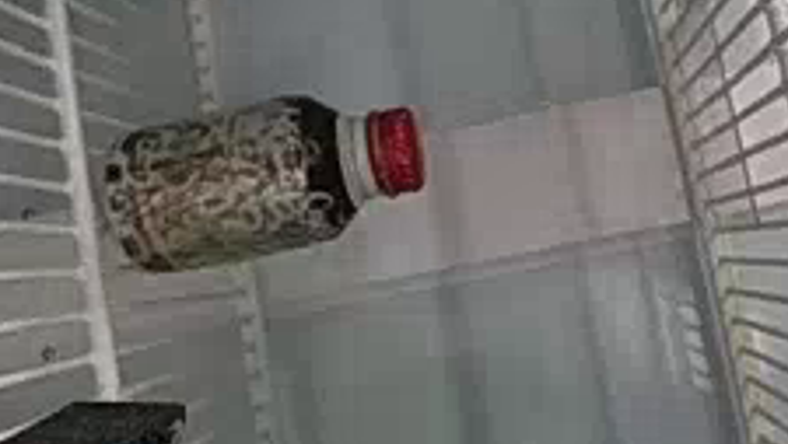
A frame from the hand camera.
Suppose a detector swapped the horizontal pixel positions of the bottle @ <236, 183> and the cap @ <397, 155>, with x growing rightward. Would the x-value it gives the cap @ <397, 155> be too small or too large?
Too small
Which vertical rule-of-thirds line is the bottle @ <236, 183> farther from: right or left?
Right
